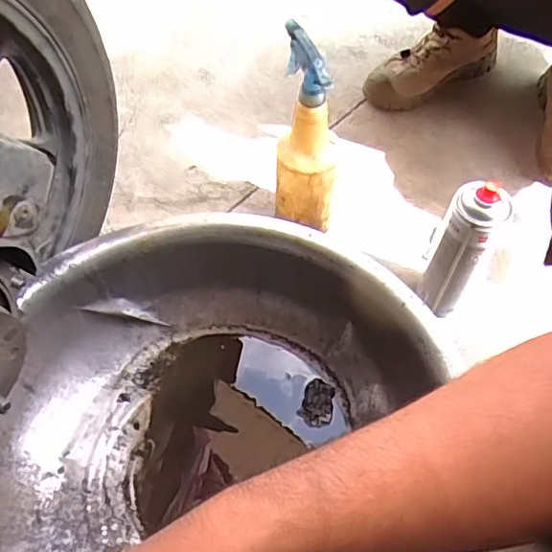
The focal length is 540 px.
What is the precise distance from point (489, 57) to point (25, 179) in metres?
0.86

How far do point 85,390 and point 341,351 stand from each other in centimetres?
31.1

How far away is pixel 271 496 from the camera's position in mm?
262

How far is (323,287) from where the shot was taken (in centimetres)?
63.9

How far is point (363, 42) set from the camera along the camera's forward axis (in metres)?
1.04

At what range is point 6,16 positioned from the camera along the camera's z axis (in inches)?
17.66

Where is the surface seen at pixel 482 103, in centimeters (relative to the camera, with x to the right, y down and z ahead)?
(37.5, -31.4, 97.9)

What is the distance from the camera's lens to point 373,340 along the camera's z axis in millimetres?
619

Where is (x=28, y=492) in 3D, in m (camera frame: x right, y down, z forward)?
(-0.261, 0.228, 0.568)

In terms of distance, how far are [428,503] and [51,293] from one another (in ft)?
1.51

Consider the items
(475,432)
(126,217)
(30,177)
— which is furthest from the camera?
(126,217)

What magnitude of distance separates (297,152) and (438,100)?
0.42m

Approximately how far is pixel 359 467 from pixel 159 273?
43.9cm

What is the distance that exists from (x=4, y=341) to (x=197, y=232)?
0.27 m

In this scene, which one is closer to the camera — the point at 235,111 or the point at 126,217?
the point at 126,217

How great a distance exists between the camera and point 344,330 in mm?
648

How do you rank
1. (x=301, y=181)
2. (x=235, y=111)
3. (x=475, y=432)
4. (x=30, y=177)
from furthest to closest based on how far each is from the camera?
(x=235, y=111) > (x=301, y=181) > (x=30, y=177) > (x=475, y=432)

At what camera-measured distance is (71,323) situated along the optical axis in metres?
0.62

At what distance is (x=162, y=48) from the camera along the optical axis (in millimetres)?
1239

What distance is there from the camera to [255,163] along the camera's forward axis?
0.91 metres

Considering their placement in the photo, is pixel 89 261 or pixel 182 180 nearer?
pixel 89 261

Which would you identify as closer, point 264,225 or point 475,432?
point 475,432

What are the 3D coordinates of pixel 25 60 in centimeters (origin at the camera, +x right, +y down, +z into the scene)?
(-23.3, -20.0, 50.1)
